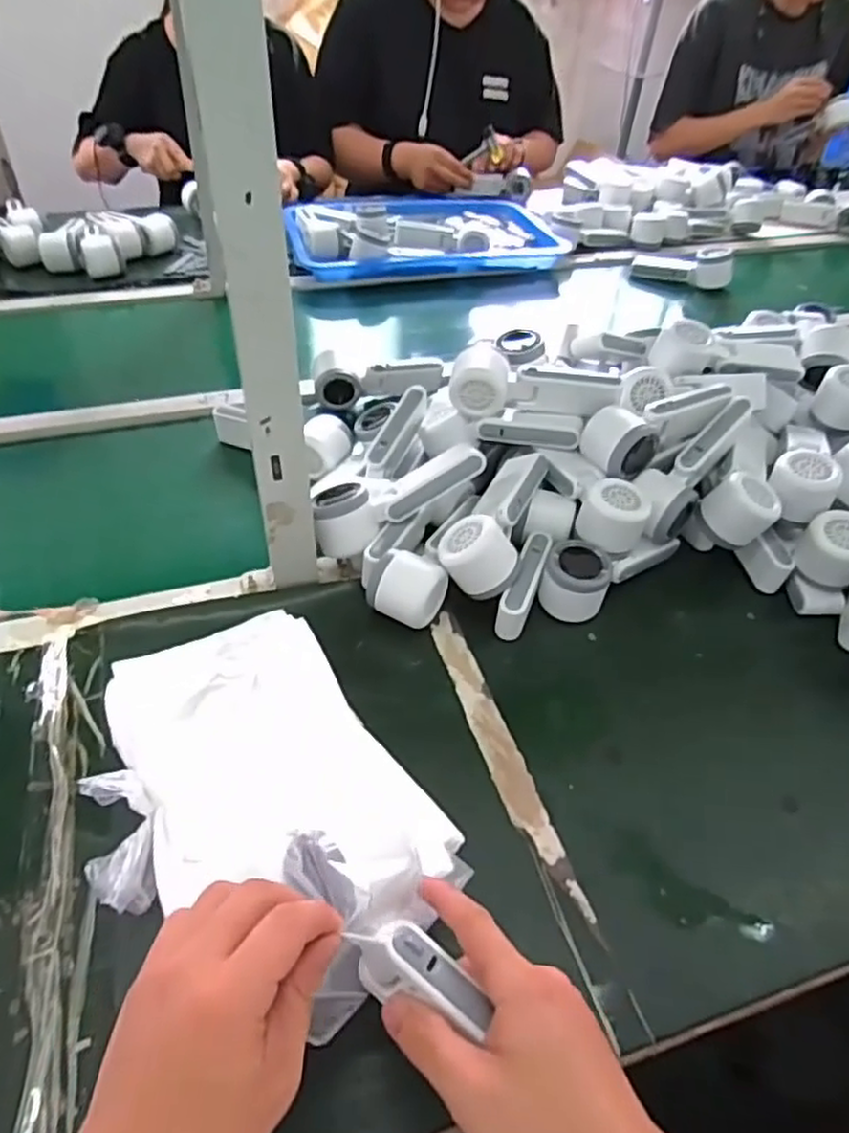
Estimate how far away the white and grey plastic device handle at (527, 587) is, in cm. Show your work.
Endpoints: (542, 533), (502, 641)
Real size ~ 10.3 cm
Size in the image = sqrt((542 - 502)**2 + (641 - 533)**2) = 115 px
Focal length ~ 700 px
Distance from the camera = focal length * real size / size in the image = 700 * 10.3 / 115 = 62.7 cm
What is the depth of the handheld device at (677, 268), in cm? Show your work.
Endpoints: (630, 269), (733, 269)
Real size ~ 18.2 cm
Size in the image = 733 - 630 = 103 px
Distance from the camera = focal length * real size / size in the image = 700 * 18.2 / 103 = 123.7 cm
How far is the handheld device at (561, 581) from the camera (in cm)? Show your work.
Endpoints: (502, 593), (606, 593)
Real size ~ 9.5 cm
Size in the image = 606 - 502 = 104 px
Distance from the camera = focal length * real size / size in the image = 700 * 9.5 / 104 = 63.9 cm
